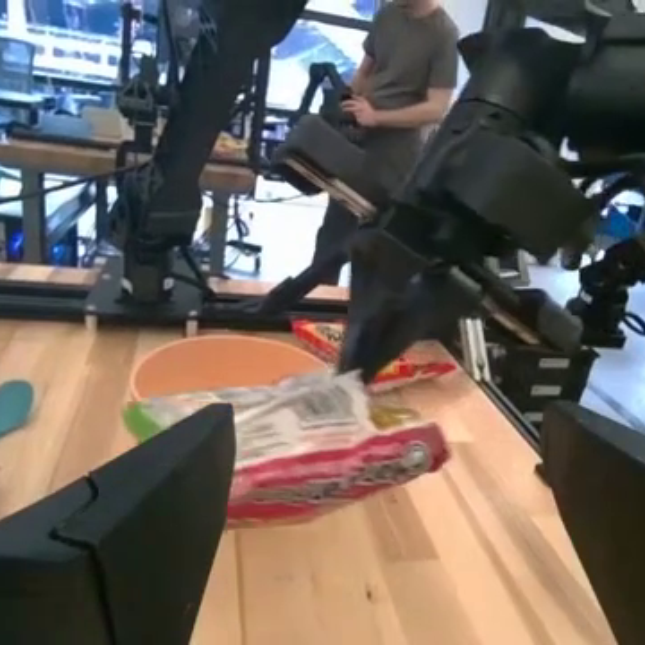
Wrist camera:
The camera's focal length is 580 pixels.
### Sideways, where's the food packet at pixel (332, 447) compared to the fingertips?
About 16 millimetres left, I think.

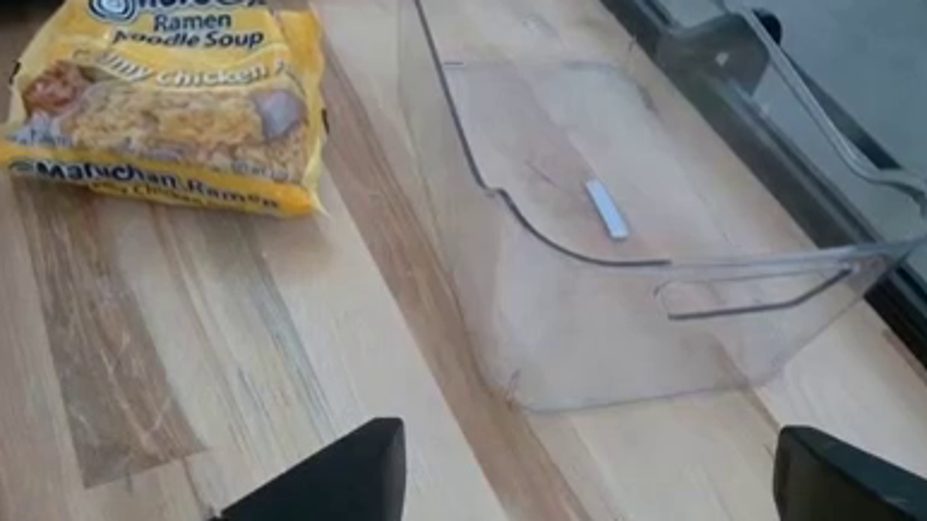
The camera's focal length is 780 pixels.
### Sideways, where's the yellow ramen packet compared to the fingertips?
About 158 millimetres left, I think.

